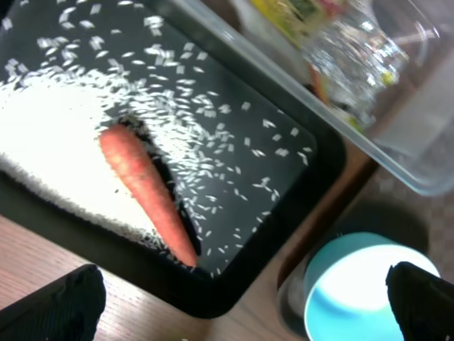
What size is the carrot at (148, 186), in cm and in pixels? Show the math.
Physical span ~ 12.3 cm
Opposite edges: (107, 129), (195, 252)
Span in the image = sqrt((195 - 107)**2 + (252 - 129)**2) = 151 px
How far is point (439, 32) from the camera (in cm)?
24.1
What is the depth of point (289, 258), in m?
0.292
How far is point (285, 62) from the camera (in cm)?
22.8
